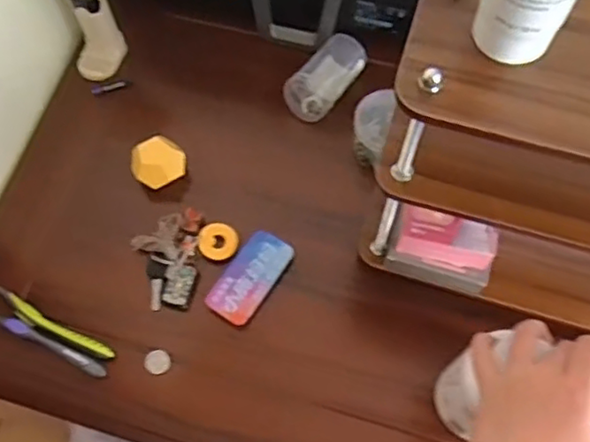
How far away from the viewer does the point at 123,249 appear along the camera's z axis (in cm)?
68.1

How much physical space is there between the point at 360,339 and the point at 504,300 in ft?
0.469

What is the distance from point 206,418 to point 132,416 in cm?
7.0

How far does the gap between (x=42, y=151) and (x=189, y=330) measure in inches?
10.93

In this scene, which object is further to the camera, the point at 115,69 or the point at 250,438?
the point at 115,69

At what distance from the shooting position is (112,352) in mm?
621

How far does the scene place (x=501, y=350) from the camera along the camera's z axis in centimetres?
47.1

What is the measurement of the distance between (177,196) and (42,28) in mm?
237

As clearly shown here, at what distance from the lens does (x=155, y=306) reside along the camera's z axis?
0.642 meters

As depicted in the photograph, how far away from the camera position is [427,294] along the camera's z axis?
66.3 cm

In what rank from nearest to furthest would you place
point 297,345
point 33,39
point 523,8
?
point 523,8 → point 297,345 → point 33,39

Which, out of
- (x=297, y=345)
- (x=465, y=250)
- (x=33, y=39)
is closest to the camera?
(x=465, y=250)

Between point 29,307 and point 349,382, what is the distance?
0.320m

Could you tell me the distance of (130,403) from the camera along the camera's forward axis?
2.004 feet

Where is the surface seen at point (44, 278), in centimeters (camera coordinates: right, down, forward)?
(-25.5, 5.9, 66.1)

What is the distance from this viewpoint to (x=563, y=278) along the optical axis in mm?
627

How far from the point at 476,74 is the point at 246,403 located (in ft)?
1.215

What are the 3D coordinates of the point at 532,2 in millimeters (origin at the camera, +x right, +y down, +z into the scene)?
(125, -115, 348)

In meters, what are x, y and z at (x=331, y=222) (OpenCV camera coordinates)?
(0.037, 0.001, 0.666)

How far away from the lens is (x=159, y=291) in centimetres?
64.5

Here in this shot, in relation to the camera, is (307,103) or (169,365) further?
(307,103)

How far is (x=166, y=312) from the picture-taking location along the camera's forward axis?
0.640 m
